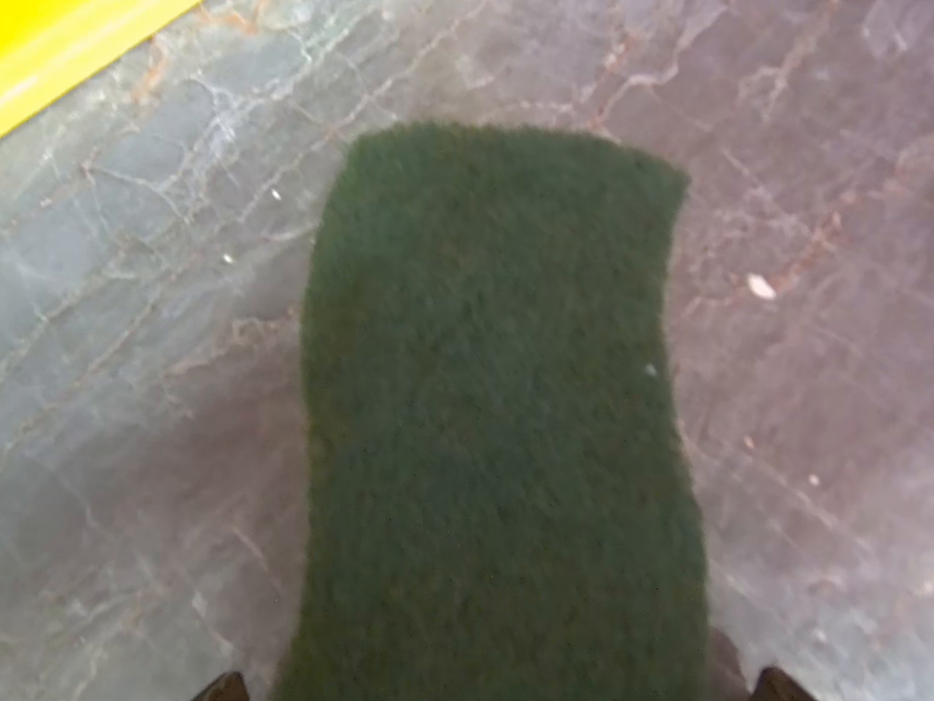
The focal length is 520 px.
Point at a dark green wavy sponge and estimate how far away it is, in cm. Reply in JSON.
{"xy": [489, 692], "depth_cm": 10.0}
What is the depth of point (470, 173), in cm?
12.1
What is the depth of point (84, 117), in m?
0.129
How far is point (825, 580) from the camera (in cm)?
10.2
